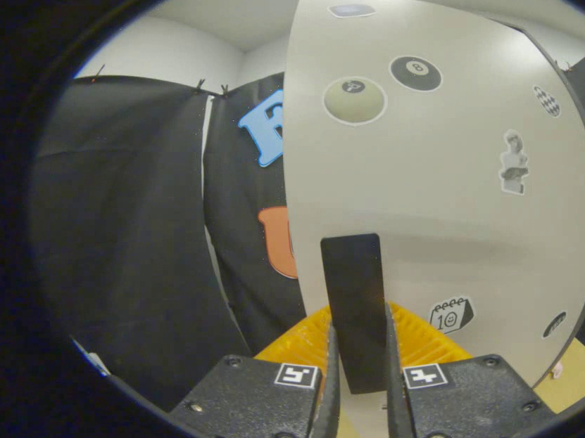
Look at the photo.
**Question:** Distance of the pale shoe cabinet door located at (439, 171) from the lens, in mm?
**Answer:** 123 millimetres

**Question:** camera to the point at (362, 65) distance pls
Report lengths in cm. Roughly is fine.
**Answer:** 13 centimetres

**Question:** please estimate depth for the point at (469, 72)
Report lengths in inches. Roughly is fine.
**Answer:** 4 inches

